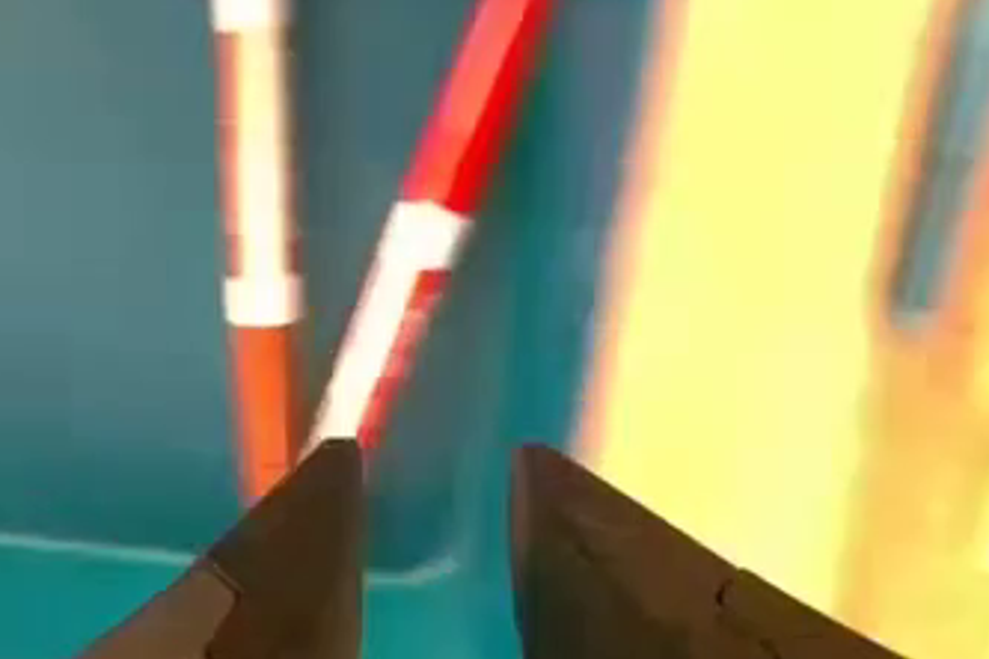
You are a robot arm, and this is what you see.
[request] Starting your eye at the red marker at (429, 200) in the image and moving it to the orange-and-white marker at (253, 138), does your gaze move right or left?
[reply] Left
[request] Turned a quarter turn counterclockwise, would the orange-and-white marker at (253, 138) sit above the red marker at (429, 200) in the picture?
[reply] No
